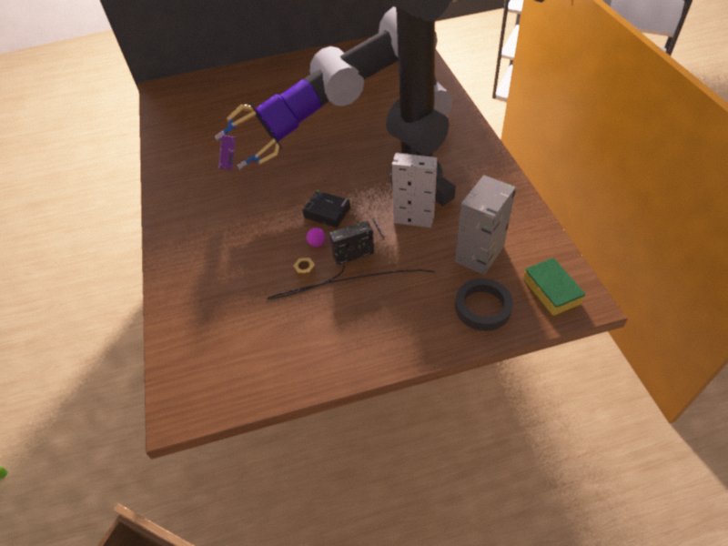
distance from camera to the box @ <352, 242>? I need it in centimetres. Tell me briefly.

Somewhere near 112.1 cm.

If I'm looking through this camera, how far away is point <405, 213>? I need it in centimetres. Tell me briefly.

About 119.3 cm from the camera.

What is the depth value of the nut @ <305, 272>? I need it in centimetres. Tell me briefly.

The depth is 112.5 cm.

How much distance lies between the nut @ <305, 272> and the box @ <352, 242>, point to point? I need it in centimetres. Tell me briefly.

Close to 11.4 cm.

How far do you reckon the ball @ <316, 237> is from point <664, 96>? I need it in centimetres. Tell me briefly.

roughly 88.6 cm

